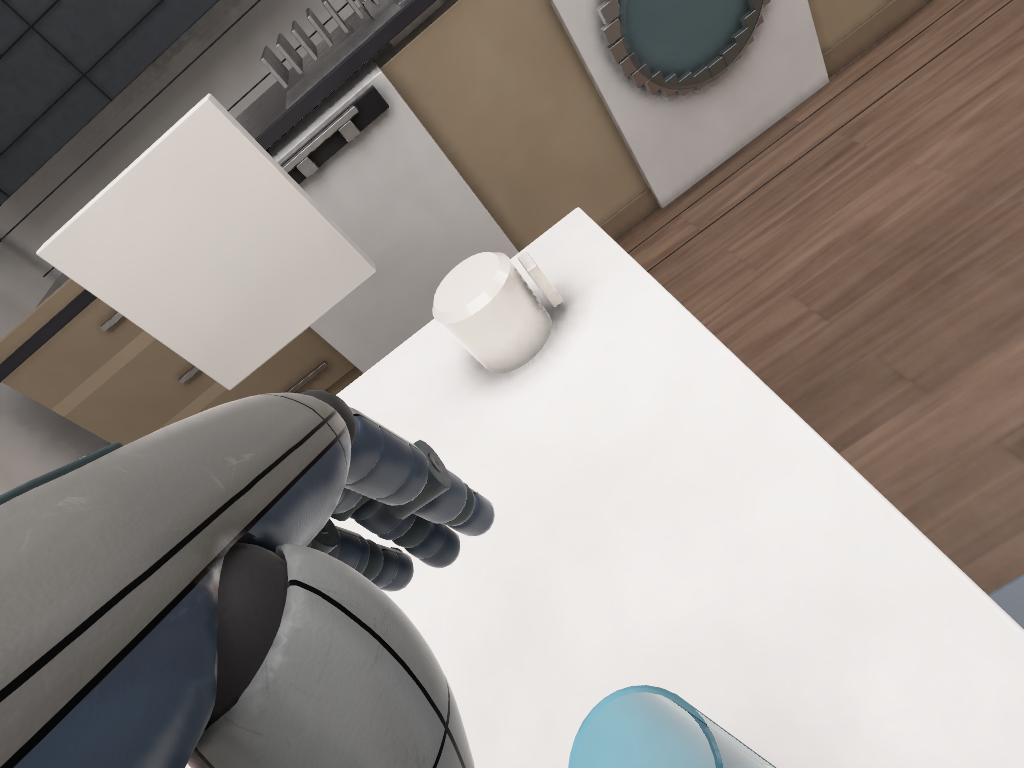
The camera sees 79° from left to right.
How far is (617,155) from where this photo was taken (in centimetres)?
188.7

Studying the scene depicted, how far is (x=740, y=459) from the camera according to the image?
0.43 metres

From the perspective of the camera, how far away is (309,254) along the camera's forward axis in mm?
1105

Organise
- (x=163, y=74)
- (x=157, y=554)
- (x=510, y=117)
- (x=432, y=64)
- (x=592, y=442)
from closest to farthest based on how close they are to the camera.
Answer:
1. (x=157, y=554)
2. (x=592, y=442)
3. (x=432, y=64)
4. (x=510, y=117)
5. (x=163, y=74)

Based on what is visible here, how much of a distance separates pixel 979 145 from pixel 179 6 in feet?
7.28

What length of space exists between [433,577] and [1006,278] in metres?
1.30

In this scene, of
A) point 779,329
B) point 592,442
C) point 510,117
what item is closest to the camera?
point 592,442

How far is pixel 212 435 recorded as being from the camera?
91 mm

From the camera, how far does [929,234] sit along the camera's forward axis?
54.18 inches

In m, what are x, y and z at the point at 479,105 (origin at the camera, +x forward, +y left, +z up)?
(1.699, 0.089, 0.763)

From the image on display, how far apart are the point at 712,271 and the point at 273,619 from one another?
5.749 ft

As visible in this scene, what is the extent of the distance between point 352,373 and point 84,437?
3.092 feet

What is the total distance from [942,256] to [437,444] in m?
1.25

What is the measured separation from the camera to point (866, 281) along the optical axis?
1.40 meters

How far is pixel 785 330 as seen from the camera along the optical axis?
4.721 ft

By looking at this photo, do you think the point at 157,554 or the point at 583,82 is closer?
the point at 157,554

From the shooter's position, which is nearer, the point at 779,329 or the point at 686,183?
the point at 779,329

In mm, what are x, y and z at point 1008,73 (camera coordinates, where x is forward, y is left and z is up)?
(1528, -1223, 765)

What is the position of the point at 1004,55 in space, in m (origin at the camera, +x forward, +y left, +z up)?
(1.571, -1.247, 0.832)

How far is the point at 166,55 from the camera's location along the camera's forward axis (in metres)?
2.18

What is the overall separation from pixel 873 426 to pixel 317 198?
1.41 metres

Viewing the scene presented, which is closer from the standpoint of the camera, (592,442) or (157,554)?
(157,554)

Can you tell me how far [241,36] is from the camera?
7.246 feet
